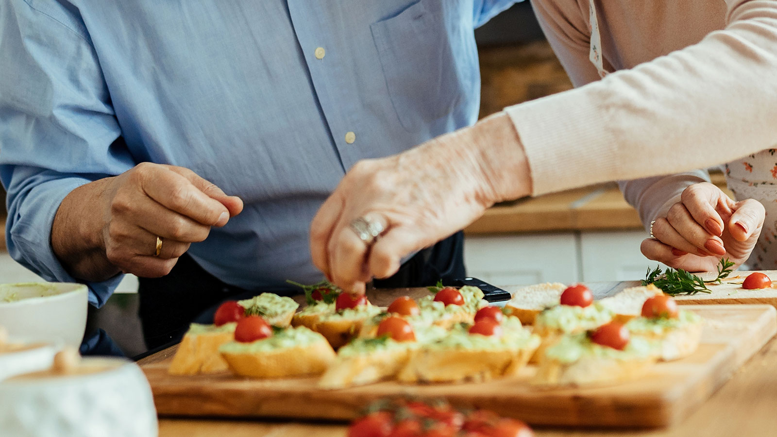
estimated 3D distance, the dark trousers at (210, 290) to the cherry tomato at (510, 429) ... 649 mm.
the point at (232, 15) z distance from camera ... 1052 mm.
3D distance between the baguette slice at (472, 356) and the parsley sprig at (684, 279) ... 311 mm.
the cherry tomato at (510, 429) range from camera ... 583 mm.
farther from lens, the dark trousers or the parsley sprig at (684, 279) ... The dark trousers.
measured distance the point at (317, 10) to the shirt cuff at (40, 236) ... 349 mm.
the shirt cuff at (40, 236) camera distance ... 994 mm.
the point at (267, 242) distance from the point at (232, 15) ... 231 mm.
